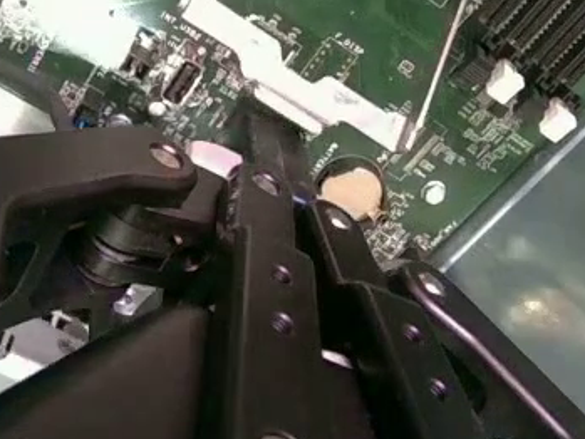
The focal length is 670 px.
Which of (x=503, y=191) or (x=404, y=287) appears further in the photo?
(x=503, y=191)

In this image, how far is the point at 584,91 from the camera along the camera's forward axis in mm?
207

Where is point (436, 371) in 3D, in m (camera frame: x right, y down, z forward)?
(0.019, 0.020, 0.093)

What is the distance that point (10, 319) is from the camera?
0.092 m

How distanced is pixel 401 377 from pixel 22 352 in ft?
0.284

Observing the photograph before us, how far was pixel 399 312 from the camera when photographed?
10.3 cm

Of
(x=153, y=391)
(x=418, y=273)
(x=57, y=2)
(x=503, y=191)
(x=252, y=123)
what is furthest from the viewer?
(x=503, y=191)

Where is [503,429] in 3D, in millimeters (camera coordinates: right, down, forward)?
(32, 32, 107)

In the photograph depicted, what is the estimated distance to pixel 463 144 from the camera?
0.702 feet

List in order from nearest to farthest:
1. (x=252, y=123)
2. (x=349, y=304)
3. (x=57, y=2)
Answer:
1. (x=349, y=304)
2. (x=252, y=123)
3. (x=57, y=2)

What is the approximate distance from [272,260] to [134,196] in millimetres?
25

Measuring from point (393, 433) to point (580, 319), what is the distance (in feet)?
0.587

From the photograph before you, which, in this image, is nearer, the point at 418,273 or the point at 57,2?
the point at 418,273

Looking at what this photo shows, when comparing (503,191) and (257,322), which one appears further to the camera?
(503,191)

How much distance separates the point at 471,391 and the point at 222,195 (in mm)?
53

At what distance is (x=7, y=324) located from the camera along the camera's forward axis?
0.092 m

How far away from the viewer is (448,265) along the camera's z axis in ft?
0.748

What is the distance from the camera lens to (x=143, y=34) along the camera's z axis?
0.184 m

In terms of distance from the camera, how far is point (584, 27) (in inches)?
7.69

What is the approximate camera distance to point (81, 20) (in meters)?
0.180

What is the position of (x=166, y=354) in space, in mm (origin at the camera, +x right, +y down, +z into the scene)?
(-15, 16, 79)

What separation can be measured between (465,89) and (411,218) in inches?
1.85
